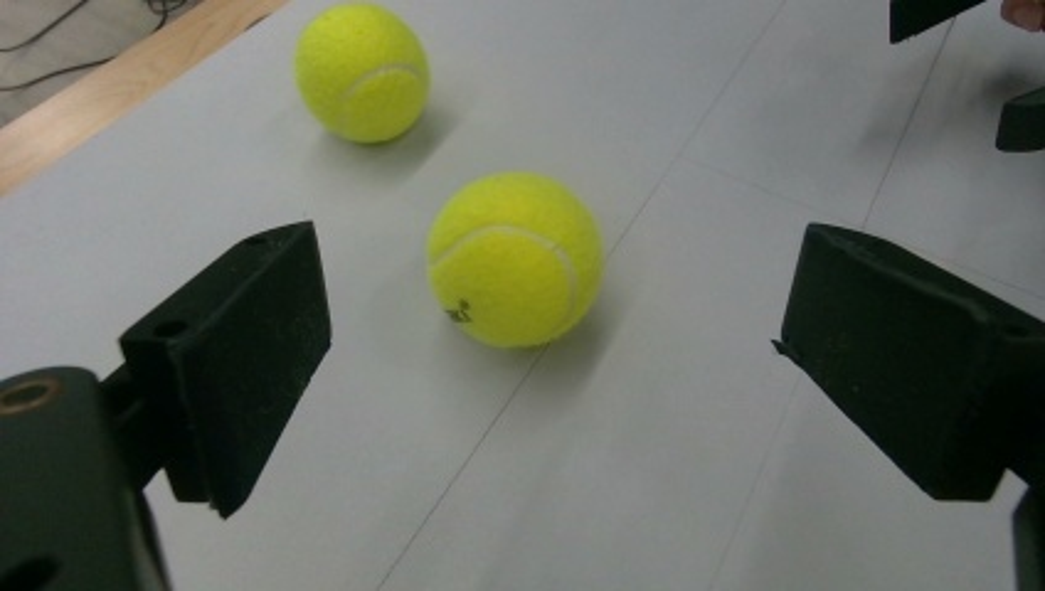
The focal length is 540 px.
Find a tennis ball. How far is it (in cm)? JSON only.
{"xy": [513, 237], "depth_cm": 17.6}
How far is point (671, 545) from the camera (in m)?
0.180
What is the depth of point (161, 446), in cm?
6.6
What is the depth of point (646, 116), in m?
0.295
